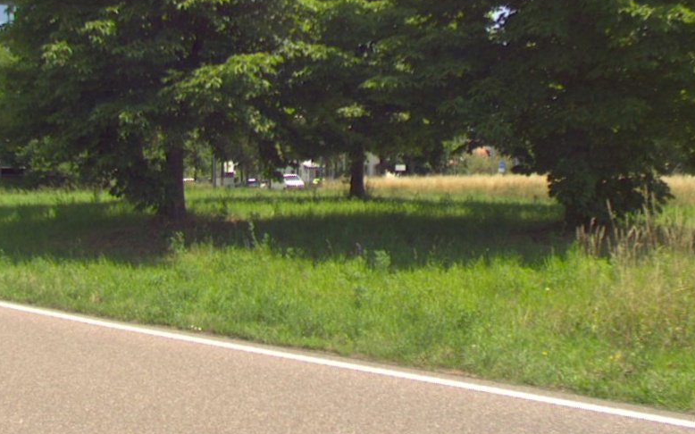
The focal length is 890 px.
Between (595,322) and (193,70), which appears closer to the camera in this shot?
(595,322)

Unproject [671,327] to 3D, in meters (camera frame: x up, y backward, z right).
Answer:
(-0.79, -7.21, 2.39)

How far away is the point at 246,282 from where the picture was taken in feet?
34.8

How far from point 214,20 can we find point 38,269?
15.4 ft

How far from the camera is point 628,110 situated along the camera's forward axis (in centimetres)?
1313

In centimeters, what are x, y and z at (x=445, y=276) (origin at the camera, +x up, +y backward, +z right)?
(-72, -1158, 119)

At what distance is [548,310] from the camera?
9507 millimetres

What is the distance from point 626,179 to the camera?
15039 mm

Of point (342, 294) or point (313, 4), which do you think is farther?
point (313, 4)

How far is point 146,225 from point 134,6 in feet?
16.0

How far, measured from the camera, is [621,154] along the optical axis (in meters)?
14.4

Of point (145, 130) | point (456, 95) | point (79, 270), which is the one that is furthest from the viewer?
point (456, 95)

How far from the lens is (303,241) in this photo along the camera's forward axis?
14812 millimetres

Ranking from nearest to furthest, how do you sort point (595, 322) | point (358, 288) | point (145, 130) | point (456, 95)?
point (595, 322)
point (358, 288)
point (145, 130)
point (456, 95)

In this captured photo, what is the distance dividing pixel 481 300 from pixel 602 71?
5.34m

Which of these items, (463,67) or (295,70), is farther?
(295,70)

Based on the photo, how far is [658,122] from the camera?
13841 millimetres

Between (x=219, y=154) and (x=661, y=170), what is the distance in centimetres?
805

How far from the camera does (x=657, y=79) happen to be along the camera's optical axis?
570 inches

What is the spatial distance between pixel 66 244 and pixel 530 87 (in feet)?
27.9

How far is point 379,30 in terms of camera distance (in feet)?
48.3

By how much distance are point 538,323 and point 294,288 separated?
333 centimetres

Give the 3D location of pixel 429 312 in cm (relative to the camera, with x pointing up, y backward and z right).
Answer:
(-84, -846, 72)
